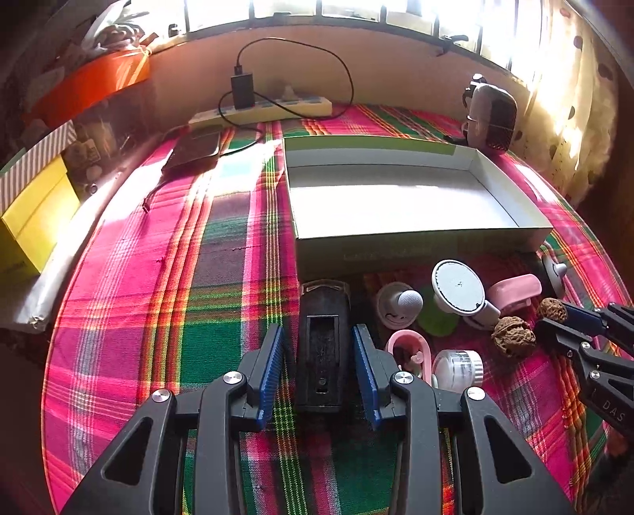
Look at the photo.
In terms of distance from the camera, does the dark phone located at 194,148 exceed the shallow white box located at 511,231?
yes
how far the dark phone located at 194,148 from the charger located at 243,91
0.164 m
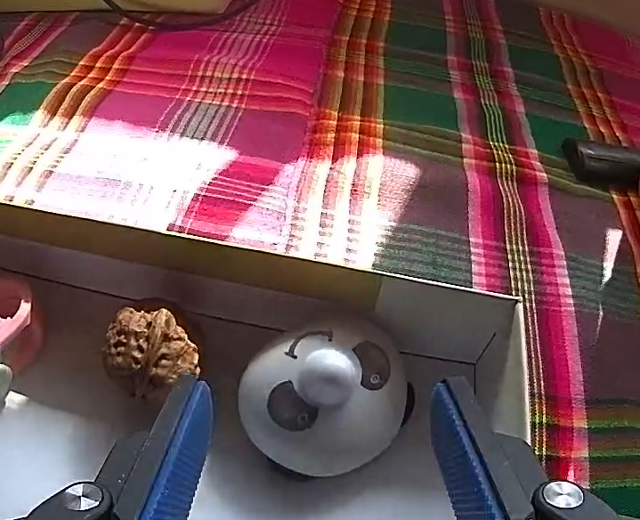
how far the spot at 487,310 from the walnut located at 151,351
0.089 m
